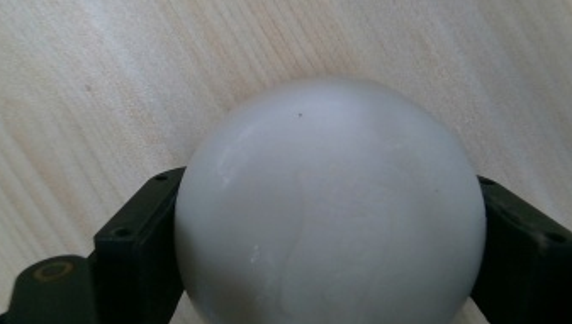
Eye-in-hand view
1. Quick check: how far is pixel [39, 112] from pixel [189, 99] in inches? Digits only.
1.8
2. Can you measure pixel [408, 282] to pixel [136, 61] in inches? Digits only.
3.5
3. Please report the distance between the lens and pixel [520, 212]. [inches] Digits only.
2.9
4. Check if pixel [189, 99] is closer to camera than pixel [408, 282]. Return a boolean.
false
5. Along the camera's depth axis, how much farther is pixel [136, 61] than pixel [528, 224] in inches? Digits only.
1.3
